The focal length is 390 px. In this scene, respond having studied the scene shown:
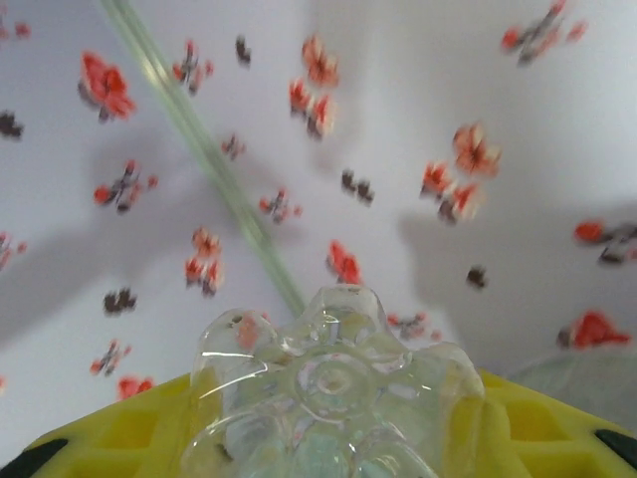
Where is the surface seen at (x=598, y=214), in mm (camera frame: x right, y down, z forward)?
(310, -28, 429)

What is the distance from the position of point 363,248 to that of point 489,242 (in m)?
0.229

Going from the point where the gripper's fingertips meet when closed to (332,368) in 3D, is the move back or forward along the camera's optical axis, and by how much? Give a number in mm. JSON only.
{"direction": "back", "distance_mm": 18}

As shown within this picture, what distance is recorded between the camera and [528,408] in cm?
6.9

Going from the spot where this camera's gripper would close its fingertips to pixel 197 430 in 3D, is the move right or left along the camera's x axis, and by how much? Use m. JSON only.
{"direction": "left", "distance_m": 0.024}

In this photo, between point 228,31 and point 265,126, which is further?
point 265,126

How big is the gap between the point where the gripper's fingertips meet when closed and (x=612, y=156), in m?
0.434

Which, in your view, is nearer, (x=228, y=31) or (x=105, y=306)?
(x=228, y=31)

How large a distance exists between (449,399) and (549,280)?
52.0 cm

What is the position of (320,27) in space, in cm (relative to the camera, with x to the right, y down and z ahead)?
(0.0, -27.5, 49.9)

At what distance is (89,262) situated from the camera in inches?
26.05

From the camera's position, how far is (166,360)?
0.746 meters

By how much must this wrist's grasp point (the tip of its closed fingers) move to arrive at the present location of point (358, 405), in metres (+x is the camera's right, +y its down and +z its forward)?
(0.005, -0.006, -0.022)

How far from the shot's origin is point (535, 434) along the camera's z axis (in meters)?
0.064

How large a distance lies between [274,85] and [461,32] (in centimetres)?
29.6

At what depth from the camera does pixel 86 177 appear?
0.661 m

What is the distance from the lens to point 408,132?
0.514m

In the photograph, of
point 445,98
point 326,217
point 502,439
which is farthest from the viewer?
point 326,217

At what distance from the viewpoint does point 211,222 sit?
817 millimetres

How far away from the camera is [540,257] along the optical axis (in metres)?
0.501

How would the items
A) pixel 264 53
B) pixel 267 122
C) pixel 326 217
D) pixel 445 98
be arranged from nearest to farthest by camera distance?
1. pixel 445 98
2. pixel 264 53
3. pixel 267 122
4. pixel 326 217

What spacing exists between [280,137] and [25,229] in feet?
1.407

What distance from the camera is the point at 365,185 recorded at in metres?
0.613

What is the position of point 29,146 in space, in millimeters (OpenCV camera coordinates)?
(-463, -147, 608)

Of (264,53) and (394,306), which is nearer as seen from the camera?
(264,53)

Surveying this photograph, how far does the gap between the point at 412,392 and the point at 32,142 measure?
73.9 cm

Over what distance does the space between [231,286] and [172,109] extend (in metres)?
0.381
